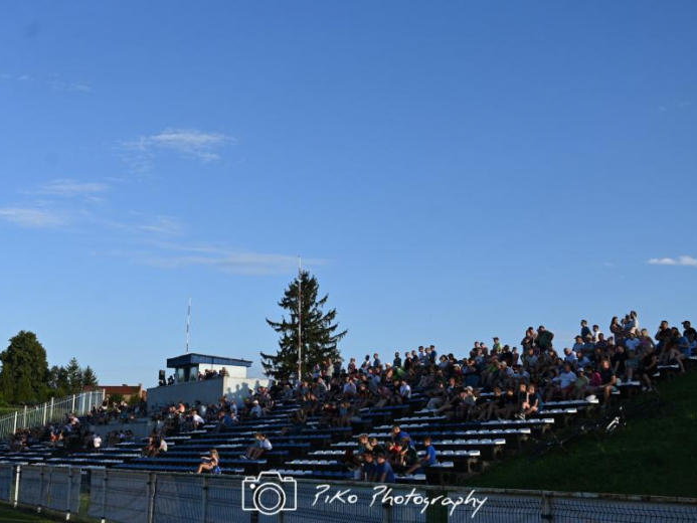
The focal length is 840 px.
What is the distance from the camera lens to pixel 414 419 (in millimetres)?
22902

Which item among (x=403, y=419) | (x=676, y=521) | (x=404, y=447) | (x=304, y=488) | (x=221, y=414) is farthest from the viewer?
(x=221, y=414)

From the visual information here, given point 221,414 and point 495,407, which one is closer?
point 495,407

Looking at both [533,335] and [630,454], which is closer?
[630,454]

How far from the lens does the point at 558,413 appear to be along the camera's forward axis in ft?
62.5

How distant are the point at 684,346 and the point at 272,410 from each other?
16738 mm

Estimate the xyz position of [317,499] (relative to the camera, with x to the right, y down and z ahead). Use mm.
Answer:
(-411, 3137, 11091)

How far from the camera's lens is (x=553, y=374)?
70.5 ft

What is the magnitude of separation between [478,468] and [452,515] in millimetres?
9183

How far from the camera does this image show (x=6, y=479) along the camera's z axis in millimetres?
24418

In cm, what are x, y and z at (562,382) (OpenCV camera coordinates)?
(522, 296, 2055)

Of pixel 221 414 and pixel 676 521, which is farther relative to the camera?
pixel 221 414

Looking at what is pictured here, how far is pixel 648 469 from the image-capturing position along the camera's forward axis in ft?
50.1

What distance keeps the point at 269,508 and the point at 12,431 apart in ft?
142

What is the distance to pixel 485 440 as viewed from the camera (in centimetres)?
1880

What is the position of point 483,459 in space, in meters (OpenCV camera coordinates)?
(2.91, 4.28, 18.22)

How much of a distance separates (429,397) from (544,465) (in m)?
7.85

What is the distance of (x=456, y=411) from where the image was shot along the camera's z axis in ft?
71.6

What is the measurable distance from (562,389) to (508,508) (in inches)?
497

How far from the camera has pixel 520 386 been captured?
2007 centimetres

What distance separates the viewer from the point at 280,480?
1196 centimetres

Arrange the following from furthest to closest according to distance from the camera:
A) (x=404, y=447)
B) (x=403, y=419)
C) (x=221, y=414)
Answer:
(x=221, y=414), (x=403, y=419), (x=404, y=447)

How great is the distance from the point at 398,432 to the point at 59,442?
28949mm
